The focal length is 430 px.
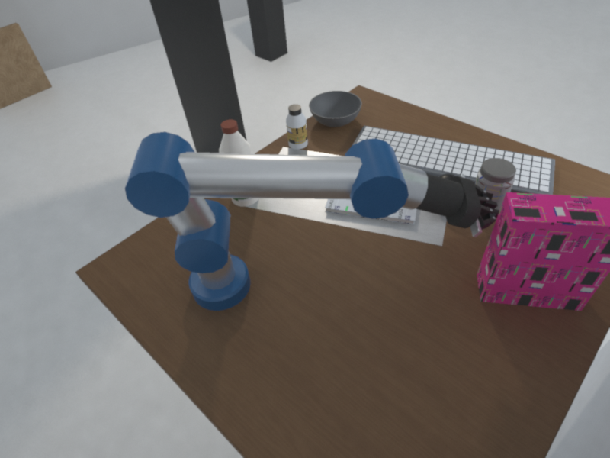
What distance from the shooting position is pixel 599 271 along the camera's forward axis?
2.002ft

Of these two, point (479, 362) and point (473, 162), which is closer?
point (479, 362)

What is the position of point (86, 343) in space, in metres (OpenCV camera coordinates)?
(-0.874, 0.456, 1.702)

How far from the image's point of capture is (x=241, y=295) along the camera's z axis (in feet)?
2.386

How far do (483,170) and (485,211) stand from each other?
15.6 cm

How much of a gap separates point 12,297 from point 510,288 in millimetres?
2039

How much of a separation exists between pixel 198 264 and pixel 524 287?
1.655 ft

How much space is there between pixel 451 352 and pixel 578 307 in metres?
0.222

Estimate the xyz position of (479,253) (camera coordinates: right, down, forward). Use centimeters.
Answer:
(31.8, 4.4, 77.7)

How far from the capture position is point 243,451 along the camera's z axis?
1.877 ft

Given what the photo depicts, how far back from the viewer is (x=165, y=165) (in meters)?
0.532

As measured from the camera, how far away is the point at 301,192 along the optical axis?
58.1cm

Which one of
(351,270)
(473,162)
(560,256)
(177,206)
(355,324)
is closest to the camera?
(177,206)

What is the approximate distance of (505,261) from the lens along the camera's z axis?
2.057ft

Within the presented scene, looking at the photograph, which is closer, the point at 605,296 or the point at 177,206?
the point at 177,206

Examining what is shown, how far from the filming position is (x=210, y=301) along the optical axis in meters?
0.707

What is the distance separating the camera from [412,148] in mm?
978
